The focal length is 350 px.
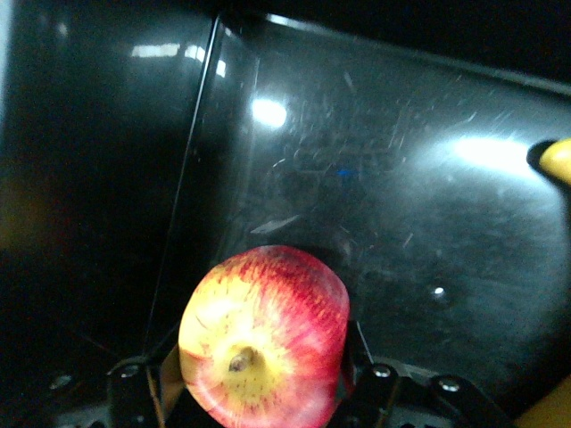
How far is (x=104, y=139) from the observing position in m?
0.128

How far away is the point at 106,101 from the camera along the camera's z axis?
0.406 ft

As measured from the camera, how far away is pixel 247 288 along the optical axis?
123 mm

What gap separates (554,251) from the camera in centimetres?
16.2

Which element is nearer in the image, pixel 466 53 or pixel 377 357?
pixel 466 53

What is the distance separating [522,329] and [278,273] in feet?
0.434

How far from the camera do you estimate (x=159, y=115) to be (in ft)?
0.507

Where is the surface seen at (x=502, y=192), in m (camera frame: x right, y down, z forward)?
(0.101, -0.012, 0.162)

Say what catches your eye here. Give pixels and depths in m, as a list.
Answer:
- red-and-yellow apple (262, 335): 0.118 m

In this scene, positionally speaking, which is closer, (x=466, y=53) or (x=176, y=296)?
(x=466, y=53)

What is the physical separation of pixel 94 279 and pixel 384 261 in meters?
0.137

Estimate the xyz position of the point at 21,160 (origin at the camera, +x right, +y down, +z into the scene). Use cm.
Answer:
(-7.9, -1.7, 10.1)

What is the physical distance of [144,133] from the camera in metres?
0.150

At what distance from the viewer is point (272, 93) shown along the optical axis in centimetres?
17.5

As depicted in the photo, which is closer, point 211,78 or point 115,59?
point 115,59

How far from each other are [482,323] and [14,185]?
0.667 ft

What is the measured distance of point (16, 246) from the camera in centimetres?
10.8

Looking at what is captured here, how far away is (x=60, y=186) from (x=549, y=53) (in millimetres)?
185
